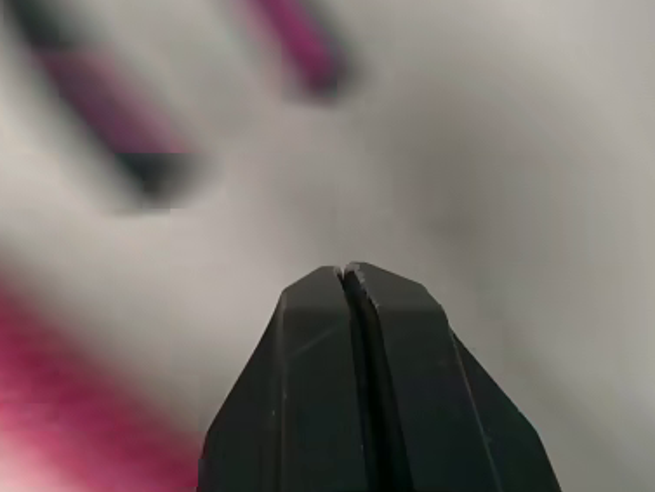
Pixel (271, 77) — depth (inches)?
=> Somewhere near 5.3 in.
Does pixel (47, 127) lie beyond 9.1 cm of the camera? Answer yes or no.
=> yes
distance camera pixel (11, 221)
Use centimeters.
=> It's about 11.9 cm away.
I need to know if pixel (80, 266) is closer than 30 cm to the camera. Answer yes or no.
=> yes
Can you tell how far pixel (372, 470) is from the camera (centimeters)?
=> 6.1 cm from the camera.
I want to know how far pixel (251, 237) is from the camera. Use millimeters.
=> It's about 127 mm away.
